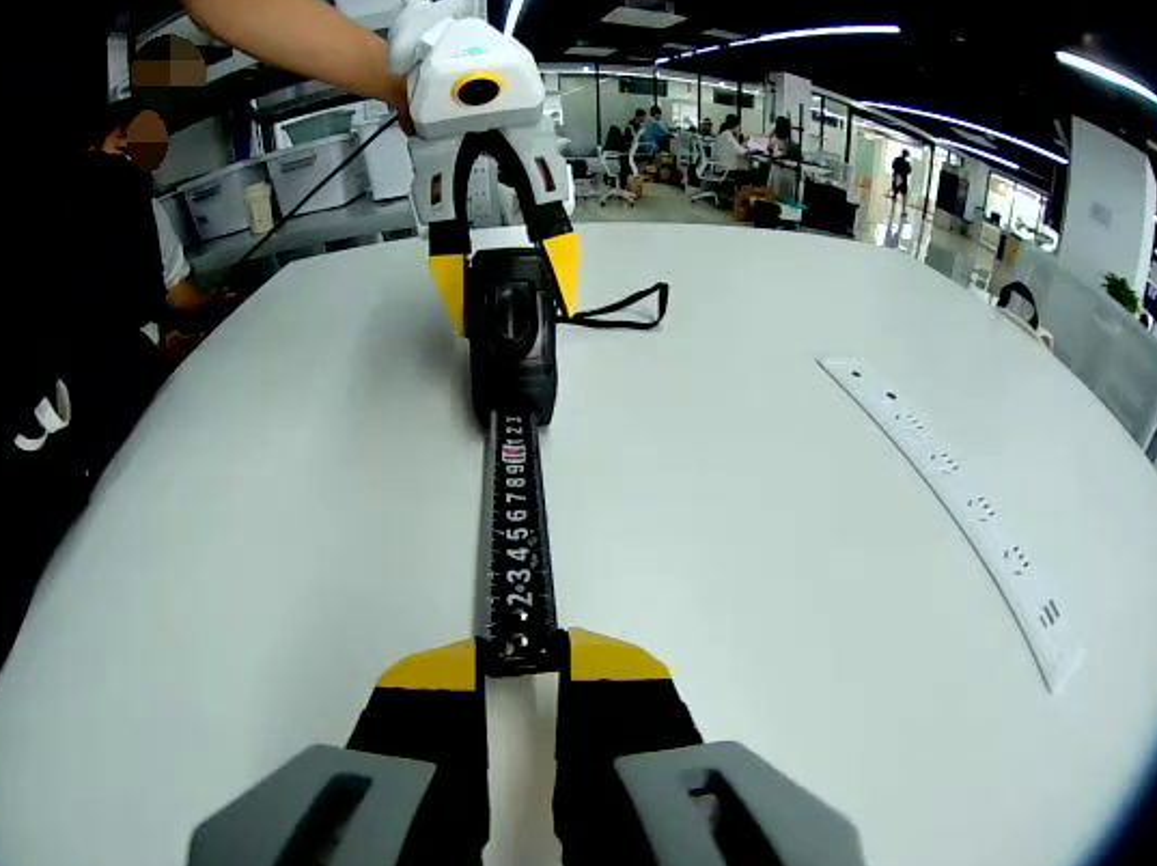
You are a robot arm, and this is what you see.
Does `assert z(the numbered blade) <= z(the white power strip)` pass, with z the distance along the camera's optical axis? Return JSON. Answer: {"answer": "yes"}
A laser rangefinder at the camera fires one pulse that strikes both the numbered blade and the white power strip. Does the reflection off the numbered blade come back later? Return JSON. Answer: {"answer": "no"}
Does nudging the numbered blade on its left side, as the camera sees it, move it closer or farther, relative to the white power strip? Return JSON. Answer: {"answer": "closer"}
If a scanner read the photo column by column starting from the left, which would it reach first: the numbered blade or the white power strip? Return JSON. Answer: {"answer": "the numbered blade"}
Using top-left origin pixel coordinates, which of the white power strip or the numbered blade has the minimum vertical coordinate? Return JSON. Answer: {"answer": "the white power strip"}
